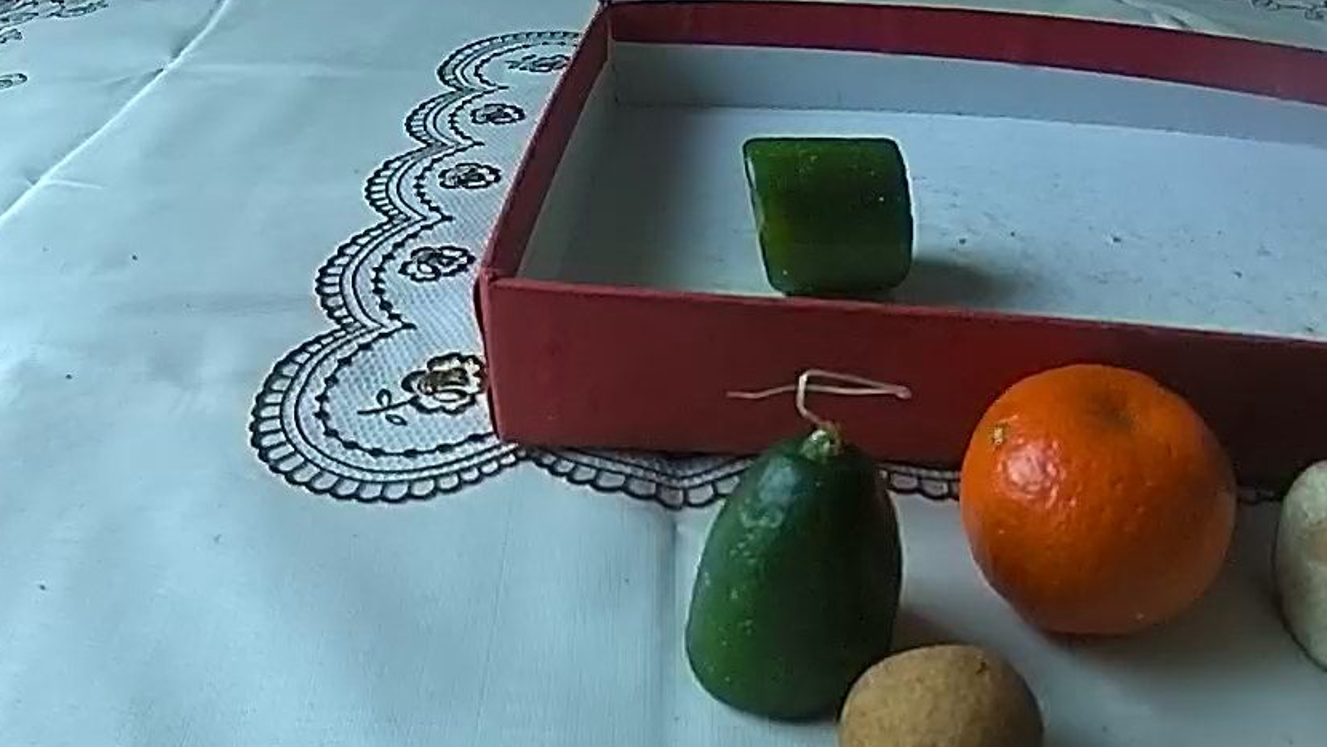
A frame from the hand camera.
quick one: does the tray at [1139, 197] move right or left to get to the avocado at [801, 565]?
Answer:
Left.
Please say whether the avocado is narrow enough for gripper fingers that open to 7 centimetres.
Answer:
Yes.
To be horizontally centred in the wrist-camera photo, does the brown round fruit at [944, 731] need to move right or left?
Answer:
Left.
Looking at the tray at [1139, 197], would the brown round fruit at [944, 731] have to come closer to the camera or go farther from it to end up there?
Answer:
Farther.
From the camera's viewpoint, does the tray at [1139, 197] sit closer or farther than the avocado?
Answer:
Farther.
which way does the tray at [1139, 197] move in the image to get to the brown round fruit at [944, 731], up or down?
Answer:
Down.
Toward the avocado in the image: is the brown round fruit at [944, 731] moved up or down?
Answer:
Up.
